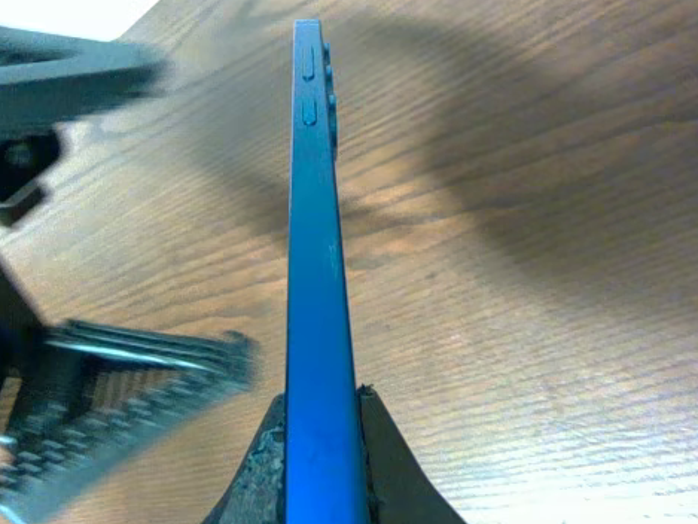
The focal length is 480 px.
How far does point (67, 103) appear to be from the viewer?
8.3 centimetres

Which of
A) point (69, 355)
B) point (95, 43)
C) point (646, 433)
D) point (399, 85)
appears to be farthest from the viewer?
point (399, 85)

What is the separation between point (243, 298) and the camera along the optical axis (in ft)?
1.115

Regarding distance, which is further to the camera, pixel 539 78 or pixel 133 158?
pixel 133 158

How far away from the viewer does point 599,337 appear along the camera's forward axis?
0.230 m

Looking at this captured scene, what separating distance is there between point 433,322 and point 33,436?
0.636ft

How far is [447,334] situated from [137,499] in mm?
268

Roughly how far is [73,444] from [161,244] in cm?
28.0

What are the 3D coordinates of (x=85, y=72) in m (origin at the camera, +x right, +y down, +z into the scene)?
(-0.047, -0.034, 0.083)

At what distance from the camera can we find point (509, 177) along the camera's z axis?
0.265m

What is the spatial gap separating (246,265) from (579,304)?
0.213 m

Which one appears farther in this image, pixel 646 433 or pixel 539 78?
pixel 539 78

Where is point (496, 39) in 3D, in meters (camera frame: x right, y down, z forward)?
(0.085, -0.129, 0.285)

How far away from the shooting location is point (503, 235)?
0.854 feet

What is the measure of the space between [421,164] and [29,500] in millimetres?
246

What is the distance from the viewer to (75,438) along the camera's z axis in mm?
138

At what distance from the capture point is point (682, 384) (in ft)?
0.697

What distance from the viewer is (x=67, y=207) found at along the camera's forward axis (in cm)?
48.3

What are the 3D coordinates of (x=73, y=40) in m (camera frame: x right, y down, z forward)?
(-0.055, -0.044, 0.091)

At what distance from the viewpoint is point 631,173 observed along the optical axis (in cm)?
23.8

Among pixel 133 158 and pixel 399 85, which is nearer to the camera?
pixel 399 85

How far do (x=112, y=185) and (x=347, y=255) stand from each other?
0.278 metres

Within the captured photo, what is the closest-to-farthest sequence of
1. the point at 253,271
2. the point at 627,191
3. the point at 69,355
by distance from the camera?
1. the point at 69,355
2. the point at 627,191
3. the point at 253,271
